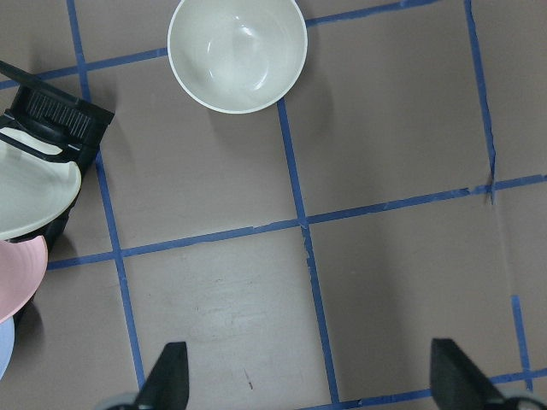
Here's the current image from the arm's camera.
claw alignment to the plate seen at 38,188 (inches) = left by 11, up by 2
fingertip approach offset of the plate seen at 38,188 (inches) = 12
